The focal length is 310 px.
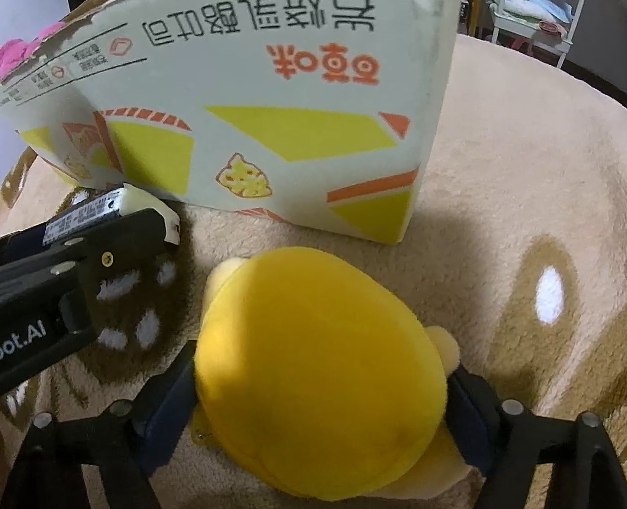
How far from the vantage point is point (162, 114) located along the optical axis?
8.6cm

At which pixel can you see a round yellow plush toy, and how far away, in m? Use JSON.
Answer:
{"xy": [318, 369], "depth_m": 0.077}

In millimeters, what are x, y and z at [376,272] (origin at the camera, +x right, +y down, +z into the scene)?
(27, 8, 130)

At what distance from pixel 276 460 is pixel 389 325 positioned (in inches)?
2.03

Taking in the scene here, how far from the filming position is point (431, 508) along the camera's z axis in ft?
0.28

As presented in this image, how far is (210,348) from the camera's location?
9.2 centimetres

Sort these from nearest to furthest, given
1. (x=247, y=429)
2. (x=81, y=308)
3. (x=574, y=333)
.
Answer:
(x=81, y=308)
(x=247, y=429)
(x=574, y=333)

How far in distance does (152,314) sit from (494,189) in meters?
0.18

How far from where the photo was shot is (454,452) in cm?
7.5

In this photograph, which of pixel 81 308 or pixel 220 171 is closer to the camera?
pixel 81 308

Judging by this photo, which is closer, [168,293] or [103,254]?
[103,254]

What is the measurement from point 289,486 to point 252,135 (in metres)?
0.11

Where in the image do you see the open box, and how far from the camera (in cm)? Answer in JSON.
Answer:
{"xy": [267, 105], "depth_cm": 7.4}

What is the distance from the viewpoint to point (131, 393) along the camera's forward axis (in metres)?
0.12

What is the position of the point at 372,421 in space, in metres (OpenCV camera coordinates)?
(0.015, 0.043, 0.070)

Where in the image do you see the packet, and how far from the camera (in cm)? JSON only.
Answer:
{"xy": [118, 207], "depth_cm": 10.3}

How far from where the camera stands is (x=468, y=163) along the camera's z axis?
0.475 ft

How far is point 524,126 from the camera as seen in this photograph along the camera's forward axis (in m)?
0.15

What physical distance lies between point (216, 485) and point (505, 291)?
0.509 feet

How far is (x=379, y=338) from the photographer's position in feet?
0.25
